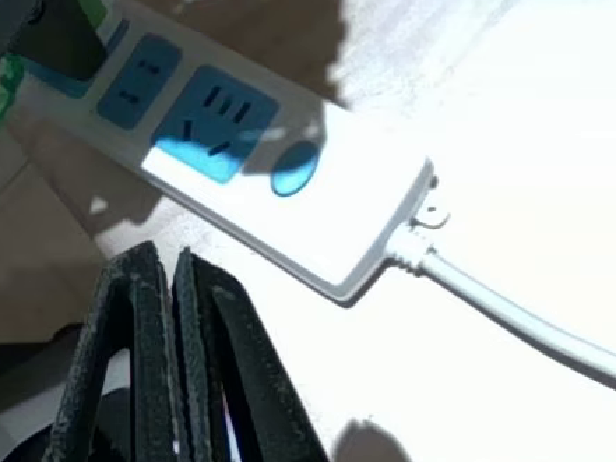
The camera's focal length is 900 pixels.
[request] In three-dimensional space, how far apart are the point at (162, 162) and the strip at pixel (310, 207)?
(1) 0.05 m
(2) 0.04 m
[reply] (1) 0.05 m
[request] Along the viewing direction, how far away is the strip at pixel (310, 207)?
(1) 0.07 m
(2) 0.31 m
(3) 0.14 m
[reply] (2) 0.31 m
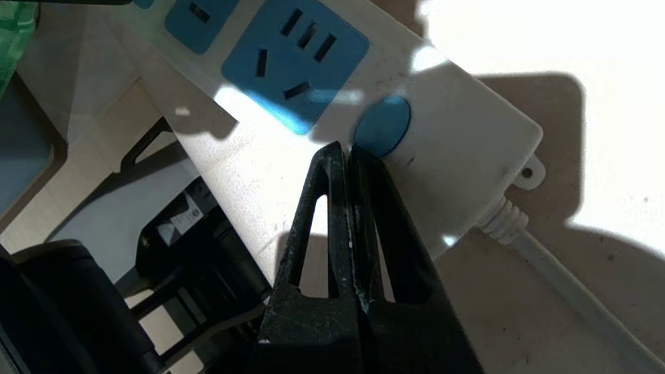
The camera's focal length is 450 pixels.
[request] In three-dimensional space, how far apart are the point at (72, 60) and the point at (332, 371)?
(1) 0.91 m
(2) 2.62 m
(3) 1.84 m
(4) 1.29 m
[reply] (4) 1.29 m
[request] Along the viewing direction, how far away is the power strip at pixel (460, 136)?
(1) 0.18 m
(2) 0.12 m
[reply] (2) 0.12 m
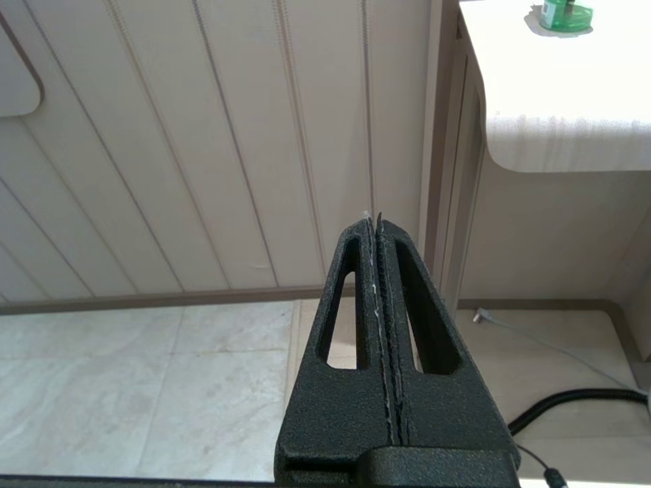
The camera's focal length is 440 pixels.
[request] In three-dimensional space, how far apart are the point at (590, 180) and the bench at pixel (613, 128)?
(1) 0.30 m
(2) 0.53 m
(3) 0.18 m
(4) 0.10 m
[reply] (2) 0.53 m
[request] Along the viewing direction, how far away is the point at (590, 180)?
(1) 0.80 m
(2) 3.02 m
(3) 0.41 m
(4) 1.55 m
[reply] (1) 0.80 m
